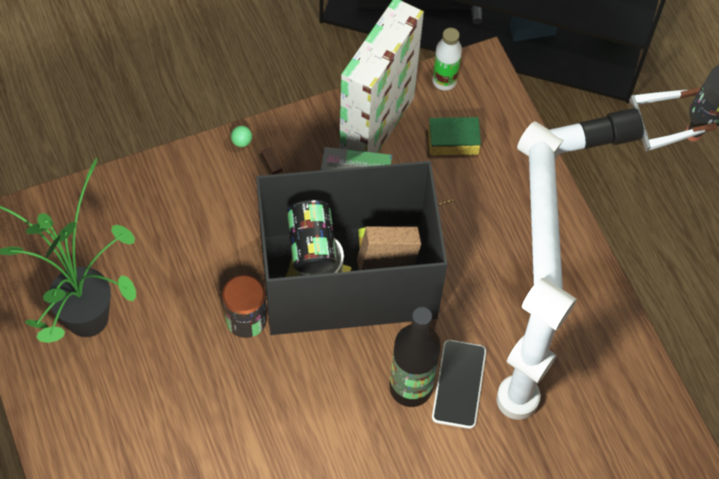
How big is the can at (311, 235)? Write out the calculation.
Physical size ≈ 12.5 cm
Endpoints: (307, 200), (316, 272)
Apparent size = √((316 − 307)² + (272 − 200)²) = 73 px
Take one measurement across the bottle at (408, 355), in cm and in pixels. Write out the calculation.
Physical size ≈ 7.3 cm
Endpoints: (393, 352), (437, 361)
Apparent size = √((437 − 393)² + (361 − 352)²) = 45 px
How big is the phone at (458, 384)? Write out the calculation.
Physical size ≈ 15.3 cm
Endpoints: (452, 425), (466, 343)
Apparent size = √((466 − 452)² + (425 − 343)²) = 83 px
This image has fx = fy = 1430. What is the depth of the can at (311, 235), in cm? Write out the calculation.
Depth = focal length × physical size / apparent size = 1430 × 12.5 / 73 = 244.9 cm
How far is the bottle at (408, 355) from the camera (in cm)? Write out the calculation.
Depth = focal length × physical size / apparent size = 1430 × 7.3 / 45 = 232.0 cm
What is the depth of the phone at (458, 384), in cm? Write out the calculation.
Depth = focal length × physical size / apparent size = 1430 × 15.3 / 83 = 263.6 cm
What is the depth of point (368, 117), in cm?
252.6
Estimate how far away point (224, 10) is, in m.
3.872
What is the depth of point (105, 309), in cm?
244.7
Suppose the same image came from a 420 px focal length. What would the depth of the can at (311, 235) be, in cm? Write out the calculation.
Depth = focal length × physical size / apparent size = 420 × 12.5 / 73 = 71.9 cm
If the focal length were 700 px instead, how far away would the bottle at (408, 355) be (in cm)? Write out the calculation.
Depth = focal length × physical size / apparent size = 700 × 7.3 / 45 = 113.6 cm
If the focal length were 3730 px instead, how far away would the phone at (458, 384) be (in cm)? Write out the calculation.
Depth = focal length × physical size / apparent size = 3730 × 15.3 / 83 = 687.6 cm
